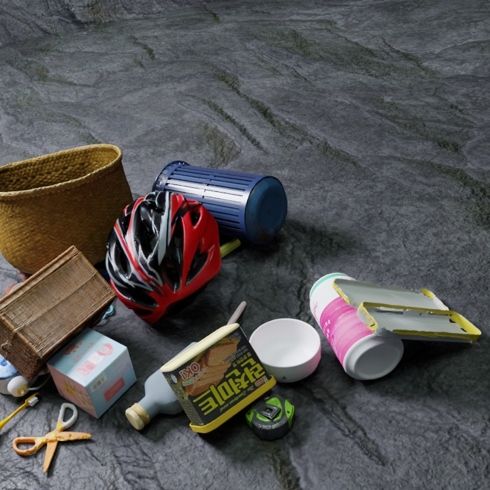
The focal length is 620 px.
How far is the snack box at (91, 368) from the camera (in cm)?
97.9
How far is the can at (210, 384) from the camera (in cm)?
88.9
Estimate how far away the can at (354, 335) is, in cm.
93.7
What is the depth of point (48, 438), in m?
0.93
